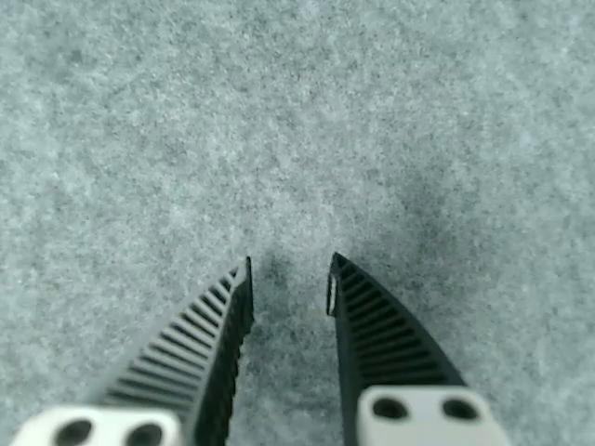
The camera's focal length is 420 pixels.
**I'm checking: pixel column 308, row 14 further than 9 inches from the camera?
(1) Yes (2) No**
2

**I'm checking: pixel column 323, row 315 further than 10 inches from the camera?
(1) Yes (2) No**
2

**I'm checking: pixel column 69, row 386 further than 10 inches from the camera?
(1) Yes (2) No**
2

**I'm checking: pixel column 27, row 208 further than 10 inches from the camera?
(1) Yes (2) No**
2

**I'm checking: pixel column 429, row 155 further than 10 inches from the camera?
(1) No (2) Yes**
1

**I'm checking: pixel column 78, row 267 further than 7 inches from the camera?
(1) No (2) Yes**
1

